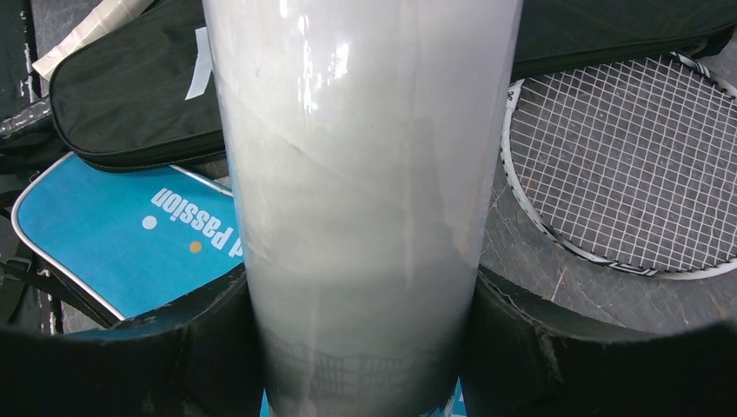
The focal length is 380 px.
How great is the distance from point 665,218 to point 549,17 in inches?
7.47

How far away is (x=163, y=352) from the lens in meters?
0.061

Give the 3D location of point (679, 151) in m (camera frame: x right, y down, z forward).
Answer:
(0.266, -0.050, 0.317)

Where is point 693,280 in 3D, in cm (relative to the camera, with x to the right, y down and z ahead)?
(26.6, 5.7, 30.3)

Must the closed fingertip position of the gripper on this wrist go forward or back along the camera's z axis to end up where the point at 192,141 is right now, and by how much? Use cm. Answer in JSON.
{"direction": "forward", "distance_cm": 13.6}

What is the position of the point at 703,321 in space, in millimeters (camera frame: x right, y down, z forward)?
(270, 90, 298)

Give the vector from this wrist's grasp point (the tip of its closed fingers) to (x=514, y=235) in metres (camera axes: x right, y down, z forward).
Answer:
(0.124, 0.005, 0.162)

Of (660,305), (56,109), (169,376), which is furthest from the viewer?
(660,305)

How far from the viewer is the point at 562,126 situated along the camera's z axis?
31.8 cm

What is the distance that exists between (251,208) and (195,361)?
0.103 feet

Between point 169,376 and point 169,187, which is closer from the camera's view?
point 169,376

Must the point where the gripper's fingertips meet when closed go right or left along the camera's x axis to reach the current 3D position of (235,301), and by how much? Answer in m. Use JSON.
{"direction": "left", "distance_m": 0.031}

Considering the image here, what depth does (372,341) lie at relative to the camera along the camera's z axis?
8.4 centimetres

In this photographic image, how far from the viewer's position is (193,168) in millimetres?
308

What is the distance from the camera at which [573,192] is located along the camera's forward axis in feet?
1.015

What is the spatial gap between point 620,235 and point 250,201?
324 mm

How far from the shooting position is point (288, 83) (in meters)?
0.063

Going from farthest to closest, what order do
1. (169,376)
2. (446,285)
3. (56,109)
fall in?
(56,109) → (446,285) → (169,376)

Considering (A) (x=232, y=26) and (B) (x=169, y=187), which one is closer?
(A) (x=232, y=26)

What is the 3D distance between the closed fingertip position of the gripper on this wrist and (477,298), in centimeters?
5.9

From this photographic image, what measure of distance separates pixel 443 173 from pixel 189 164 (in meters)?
0.284

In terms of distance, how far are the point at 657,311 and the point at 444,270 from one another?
31.6cm

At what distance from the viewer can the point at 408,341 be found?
86 millimetres

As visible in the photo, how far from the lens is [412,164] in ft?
0.222

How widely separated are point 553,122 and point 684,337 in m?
0.317

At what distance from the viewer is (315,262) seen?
7.6 centimetres

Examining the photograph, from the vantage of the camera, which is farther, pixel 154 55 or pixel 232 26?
pixel 154 55
